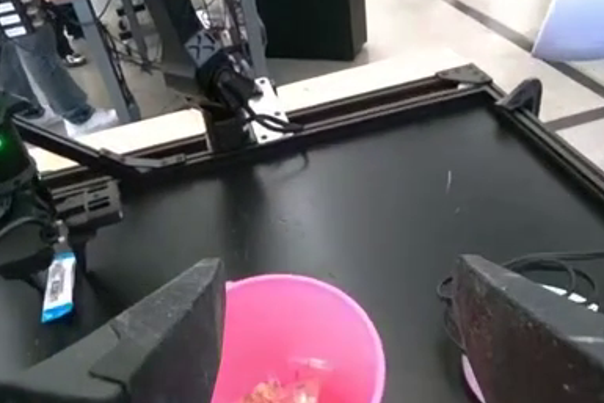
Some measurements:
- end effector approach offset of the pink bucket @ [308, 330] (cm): 22.6
